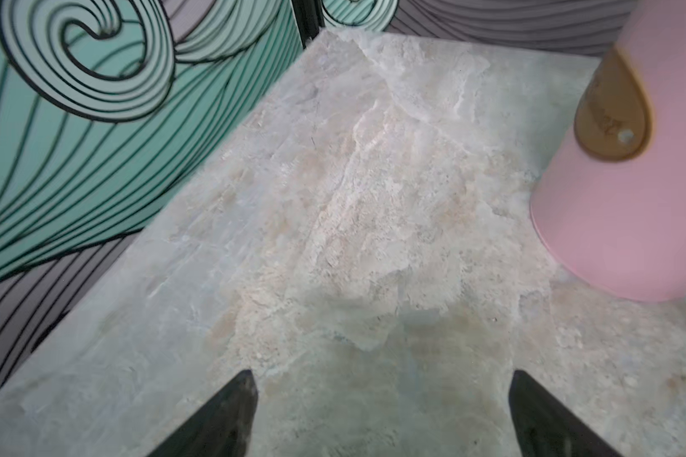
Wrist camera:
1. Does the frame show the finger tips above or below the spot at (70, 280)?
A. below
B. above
A.
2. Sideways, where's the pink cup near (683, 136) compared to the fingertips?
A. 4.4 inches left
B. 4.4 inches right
B.
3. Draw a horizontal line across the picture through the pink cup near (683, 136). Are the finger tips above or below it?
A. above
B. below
B.
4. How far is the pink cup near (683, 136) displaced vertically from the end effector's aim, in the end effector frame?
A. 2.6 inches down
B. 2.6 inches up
B.
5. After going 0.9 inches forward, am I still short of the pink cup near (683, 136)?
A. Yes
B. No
A.
